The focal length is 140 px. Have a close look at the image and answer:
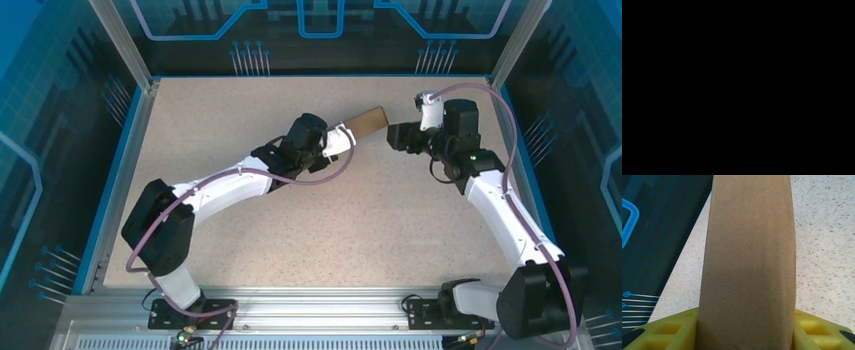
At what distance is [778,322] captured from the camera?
2.40 inches

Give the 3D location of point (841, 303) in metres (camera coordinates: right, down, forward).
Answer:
(0.149, 0.059, 0.202)

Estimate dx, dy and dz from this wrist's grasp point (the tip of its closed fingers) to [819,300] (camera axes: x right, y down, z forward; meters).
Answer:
(0.125, 0.025, 0.125)

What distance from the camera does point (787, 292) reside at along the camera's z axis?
6.4 centimetres

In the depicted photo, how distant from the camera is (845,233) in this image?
8.79 inches

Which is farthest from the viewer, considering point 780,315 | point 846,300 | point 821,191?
point 821,191

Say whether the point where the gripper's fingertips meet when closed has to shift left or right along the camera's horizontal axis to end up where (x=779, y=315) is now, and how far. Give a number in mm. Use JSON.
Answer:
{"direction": "right", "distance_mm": 16}

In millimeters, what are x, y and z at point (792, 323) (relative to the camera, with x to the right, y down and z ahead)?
(26, 29, 67)

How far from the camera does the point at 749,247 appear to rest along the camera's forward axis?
70 mm

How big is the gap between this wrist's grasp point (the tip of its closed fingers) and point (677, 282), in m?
0.388

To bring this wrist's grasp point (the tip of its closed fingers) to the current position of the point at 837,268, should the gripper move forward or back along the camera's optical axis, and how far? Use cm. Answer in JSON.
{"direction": "forward", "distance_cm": 12.3}

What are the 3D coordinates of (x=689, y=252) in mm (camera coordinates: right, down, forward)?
(-153, -32, 441)

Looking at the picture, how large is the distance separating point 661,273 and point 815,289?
0.446m

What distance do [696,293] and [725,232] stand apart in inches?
13.15

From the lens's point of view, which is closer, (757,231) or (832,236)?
(757,231)

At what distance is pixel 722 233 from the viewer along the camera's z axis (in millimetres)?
73

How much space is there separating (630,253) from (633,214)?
103 millimetres

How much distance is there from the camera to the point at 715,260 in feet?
0.233

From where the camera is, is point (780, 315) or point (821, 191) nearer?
point (780, 315)

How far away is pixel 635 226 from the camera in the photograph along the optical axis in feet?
1.221

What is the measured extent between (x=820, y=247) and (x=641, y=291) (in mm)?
499

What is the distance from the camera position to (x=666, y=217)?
0.418m

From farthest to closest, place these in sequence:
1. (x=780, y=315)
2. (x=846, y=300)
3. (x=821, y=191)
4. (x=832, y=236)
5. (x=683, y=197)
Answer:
(x=683, y=197), (x=821, y=191), (x=832, y=236), (x=846, y=300), (x=780, y=315)

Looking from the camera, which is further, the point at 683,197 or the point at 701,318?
the point at 683,197

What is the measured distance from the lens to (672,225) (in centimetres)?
43.8

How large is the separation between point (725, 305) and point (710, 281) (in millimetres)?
14
